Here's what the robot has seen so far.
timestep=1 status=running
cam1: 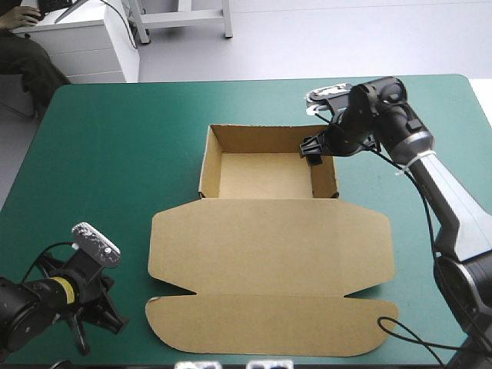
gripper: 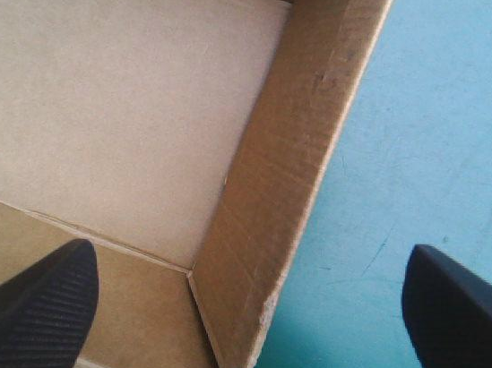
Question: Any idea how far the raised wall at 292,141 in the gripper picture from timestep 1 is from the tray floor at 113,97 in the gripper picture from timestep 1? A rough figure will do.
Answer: About 130 mm

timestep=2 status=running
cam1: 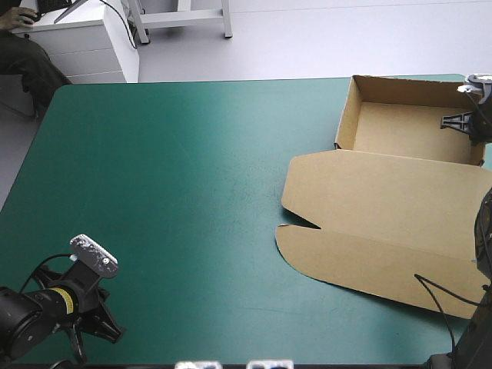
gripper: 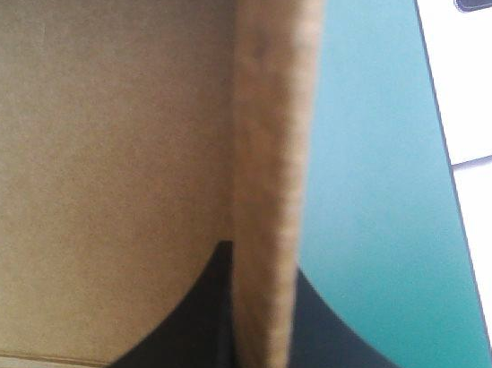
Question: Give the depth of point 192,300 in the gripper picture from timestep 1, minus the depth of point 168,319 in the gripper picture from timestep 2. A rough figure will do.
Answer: 158 mm

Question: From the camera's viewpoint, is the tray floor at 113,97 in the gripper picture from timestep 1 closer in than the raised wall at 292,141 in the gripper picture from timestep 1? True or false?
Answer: False

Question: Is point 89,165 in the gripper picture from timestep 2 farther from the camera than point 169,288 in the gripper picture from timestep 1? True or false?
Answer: False

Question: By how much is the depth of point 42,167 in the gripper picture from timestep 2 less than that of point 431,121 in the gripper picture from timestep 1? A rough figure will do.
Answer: 117 mm

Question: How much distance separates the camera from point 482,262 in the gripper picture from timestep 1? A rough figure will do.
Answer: About 275 mm

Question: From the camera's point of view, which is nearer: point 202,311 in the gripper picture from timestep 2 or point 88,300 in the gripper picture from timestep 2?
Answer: Point 202,311 in the gripper picture from timestep 2

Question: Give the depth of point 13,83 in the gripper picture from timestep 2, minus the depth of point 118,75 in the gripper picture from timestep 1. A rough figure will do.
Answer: -124 mm

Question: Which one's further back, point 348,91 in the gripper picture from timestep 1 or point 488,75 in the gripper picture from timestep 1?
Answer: Point 488,75 in the gripper picture from timestep 1

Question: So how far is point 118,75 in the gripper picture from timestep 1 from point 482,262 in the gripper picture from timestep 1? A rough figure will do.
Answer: About 249 mm

